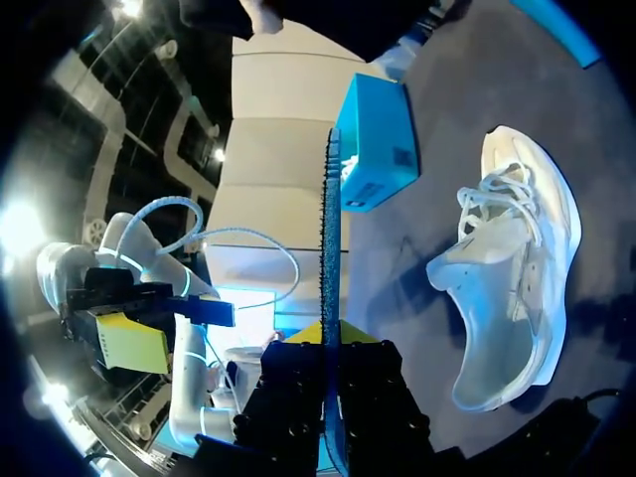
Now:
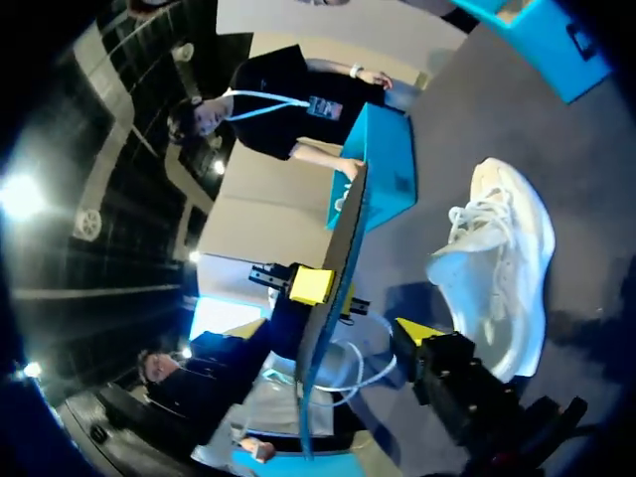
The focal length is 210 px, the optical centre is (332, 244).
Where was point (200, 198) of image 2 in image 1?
[204, 188]
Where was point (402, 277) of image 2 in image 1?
[410, 260]
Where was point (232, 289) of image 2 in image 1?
[244, 276]
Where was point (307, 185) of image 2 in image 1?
[309, 163]
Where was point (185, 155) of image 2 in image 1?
[184, 148]
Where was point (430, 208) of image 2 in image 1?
[436, 181]
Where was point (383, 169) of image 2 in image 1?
[378, 144]
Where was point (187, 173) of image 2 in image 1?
[188, 166]
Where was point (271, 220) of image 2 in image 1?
[276, 202]
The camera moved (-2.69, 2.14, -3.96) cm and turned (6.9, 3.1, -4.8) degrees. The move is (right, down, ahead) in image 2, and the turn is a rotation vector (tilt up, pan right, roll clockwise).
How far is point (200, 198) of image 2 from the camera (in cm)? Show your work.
In image 1: (204, 188)
Lens distortion: too large to triangulate
Depth ≈ 464.1 cm
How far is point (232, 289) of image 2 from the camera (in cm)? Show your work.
In image 1: (244, 276)
Lens distortion: too large to triangulate
Depth ≈ 185.7 cm
